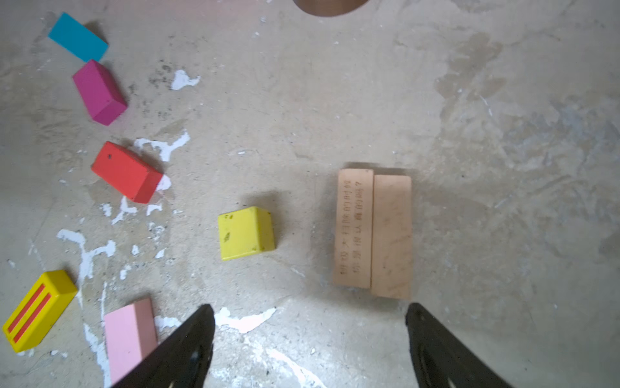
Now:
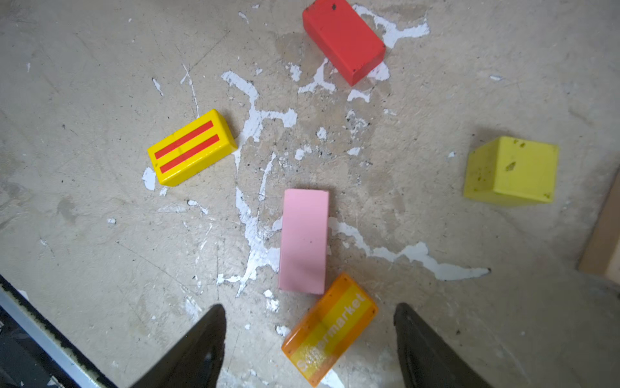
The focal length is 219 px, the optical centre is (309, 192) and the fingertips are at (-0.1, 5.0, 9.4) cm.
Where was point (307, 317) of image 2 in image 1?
out of view
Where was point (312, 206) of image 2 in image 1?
[124, 322]
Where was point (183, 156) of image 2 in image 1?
[28, 322]
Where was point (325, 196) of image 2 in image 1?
[133, 309]
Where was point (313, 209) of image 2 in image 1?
[126, 324]
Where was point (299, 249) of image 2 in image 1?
[123, 362]
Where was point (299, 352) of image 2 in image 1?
out of view
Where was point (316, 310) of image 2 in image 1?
out of view
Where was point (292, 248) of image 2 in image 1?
[117, 364]
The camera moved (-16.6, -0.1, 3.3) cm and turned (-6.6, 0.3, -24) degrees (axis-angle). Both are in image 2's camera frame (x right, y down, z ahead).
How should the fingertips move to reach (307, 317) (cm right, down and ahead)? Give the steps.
Match in image 1: out of view, so can't triangulate
Estimated depth ≈ 13.5 cm
Right of the camera ≈ -0.1 cm
Down from the camera ≈ 7.2 cm
From the fingertips = (right, down, depth) - fingertips = (-0.1, 7.2, 13.5) - (-0.1, 5.0, 9.4) = (0.0, 2.2, 4.1) cm
Would the fingertips close on that exact spot? no
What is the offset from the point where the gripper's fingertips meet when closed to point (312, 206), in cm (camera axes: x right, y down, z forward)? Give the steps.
Match in image 1: (124, 322)
Lens distortion: small
Corrected for the turn = (124, 322) rotated by (6.6, -0.3, 24) degrees = (99, 210)
Disparity in x = 99 - 312 = -213 px
Pixels from centre = 99 - 309 = -210 px
Depth = (focal length * move right - pixels from centre * move ahead) / disparity = (219 * (-16.6) - (-210) * 3.3) / (-213) = (-3635.4 - (-693)) / (-213) = -2942.4 / (-213) = 13.8 cm
Right of the camera = (x - centre x) * depth / focal length = (312 - 309) * 13.8 / 219 = 0.2 cm
Down from the camera = (y - centre y) * depth / focal length = (206 - 192) * 13.8 / 219 = 0.9 cm
From the fingertips = (right, down, depth) - fingertips = (0.2, 0.9, 13.8) - (-0.1, 5.0, 9.4) = (0.3, -4.1, 4.4) cm
Would the fingertips close on that exact spot? no
